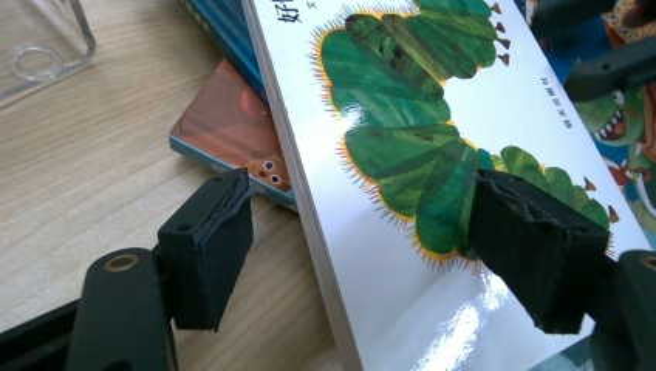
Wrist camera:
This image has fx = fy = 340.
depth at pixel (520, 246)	72 mm
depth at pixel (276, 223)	131 mm
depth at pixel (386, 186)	90 mm
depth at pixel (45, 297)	101 mm
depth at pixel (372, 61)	103 mm
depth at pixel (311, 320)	123 mm
